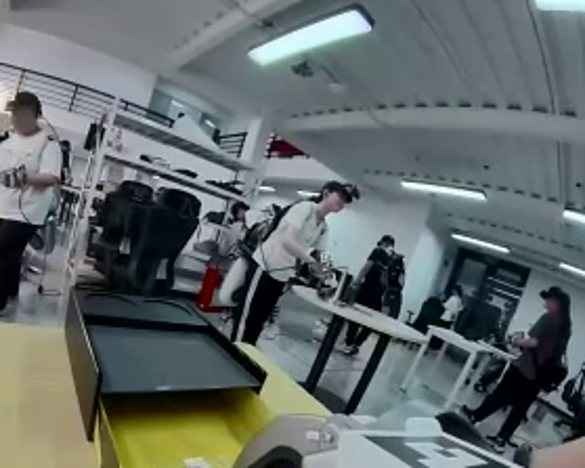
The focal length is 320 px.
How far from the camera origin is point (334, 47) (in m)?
7.50

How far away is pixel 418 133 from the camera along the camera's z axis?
398.42 inches

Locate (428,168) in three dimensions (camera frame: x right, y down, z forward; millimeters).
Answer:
(5170, -2563, 12469)

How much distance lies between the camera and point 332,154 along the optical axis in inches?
537.59

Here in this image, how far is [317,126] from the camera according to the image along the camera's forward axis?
434.14 inches

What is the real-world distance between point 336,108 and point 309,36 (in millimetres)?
4738

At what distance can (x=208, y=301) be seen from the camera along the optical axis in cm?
887.8

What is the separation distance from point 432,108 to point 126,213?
812.3 centimetres

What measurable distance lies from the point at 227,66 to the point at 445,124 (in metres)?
6.06

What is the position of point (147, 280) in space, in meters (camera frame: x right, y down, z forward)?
(-2.470, 0.725, 5.029)

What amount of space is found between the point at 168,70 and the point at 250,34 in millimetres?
2909

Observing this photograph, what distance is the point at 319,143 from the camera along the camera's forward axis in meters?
12.97

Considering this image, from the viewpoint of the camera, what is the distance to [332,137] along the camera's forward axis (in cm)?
1223.9

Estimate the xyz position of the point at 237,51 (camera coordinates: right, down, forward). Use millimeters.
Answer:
(-1224, -4920, 8266)

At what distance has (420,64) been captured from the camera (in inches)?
283.05

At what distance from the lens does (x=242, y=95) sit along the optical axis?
10577 mm
